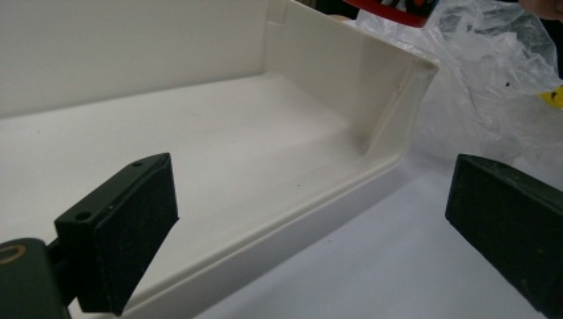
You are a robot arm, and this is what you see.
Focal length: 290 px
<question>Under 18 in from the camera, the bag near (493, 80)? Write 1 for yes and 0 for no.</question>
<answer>1</answer>
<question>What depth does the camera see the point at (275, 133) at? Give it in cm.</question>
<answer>24.7</answer>
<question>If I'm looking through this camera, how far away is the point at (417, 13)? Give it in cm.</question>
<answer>17.3</answer>
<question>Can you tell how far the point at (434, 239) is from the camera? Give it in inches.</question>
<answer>7.4</answer>
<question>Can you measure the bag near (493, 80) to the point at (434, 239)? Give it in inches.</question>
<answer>10.6</answer>
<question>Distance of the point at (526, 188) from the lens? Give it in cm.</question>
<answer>7.1</answer>
